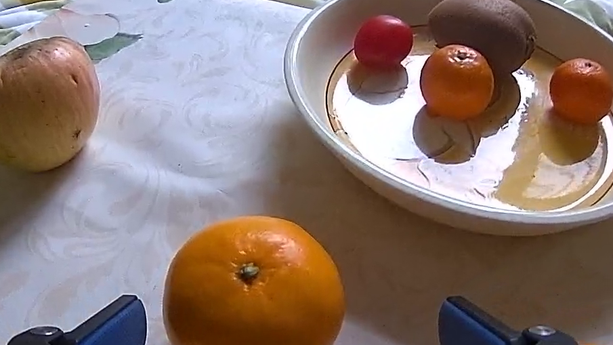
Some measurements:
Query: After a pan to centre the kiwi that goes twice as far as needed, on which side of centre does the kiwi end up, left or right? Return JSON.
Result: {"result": "left"}
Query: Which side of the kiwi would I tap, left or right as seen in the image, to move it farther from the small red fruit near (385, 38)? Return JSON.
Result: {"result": "left"}
